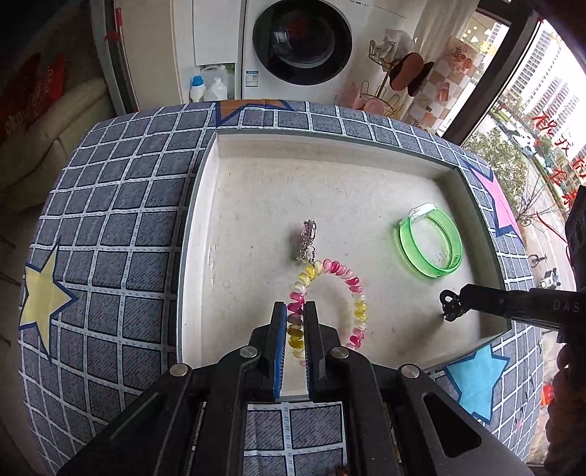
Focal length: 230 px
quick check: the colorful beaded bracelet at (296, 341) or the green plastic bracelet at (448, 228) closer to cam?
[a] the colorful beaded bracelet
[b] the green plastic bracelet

a

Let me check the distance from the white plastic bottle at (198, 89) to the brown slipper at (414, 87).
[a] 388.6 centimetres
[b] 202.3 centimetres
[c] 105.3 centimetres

c

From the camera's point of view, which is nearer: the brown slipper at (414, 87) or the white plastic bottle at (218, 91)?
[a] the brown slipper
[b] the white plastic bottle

a

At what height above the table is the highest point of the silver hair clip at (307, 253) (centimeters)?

1.7 centimetres

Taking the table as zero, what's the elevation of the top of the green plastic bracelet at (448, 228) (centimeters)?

1.8 centimetres

